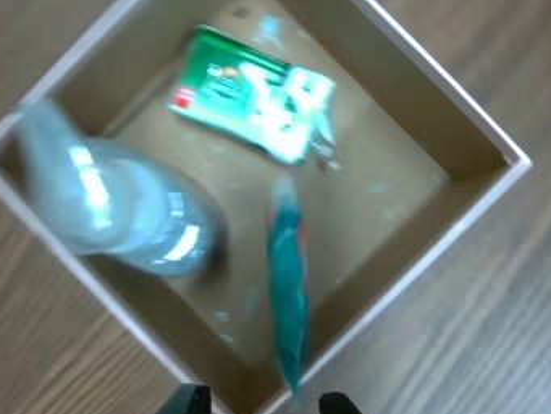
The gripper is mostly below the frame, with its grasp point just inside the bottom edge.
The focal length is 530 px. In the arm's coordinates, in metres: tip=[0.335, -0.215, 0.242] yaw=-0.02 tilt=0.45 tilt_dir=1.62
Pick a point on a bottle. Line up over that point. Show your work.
Bottle: pixel (120, 207)
Going straight down, the gripper lands at: (271, 278)
Offset right in the picture ≈ -0.053 m
Offset up in the picture ≈ 0.040 m
Picture right, in the arm's axes = (cos(yaw), sin(yaw)) = (cos(-0.02), sin(-0.02)) = (1.000, -0.020)
Picture up, in the arm's axes = (-sin(yaw), cos(yaw)) = (0.020, 1.000)
Move = offset right · picture right + offset up · picture up = -0.053 · (1.000, -0.020) + 0.040 · (0.020, 1.000) = (-0.052, 0.041) m
Target = tip + move = (0.335, -0.215) + (-0.052, 0.041) = (0.283, -0.174) m
Distance to move = √((-0.052)² + 0.041²) = 0.066 m
Lined up to begin with (within 0.02 m)? 0.066 ≥ 0.02, so no
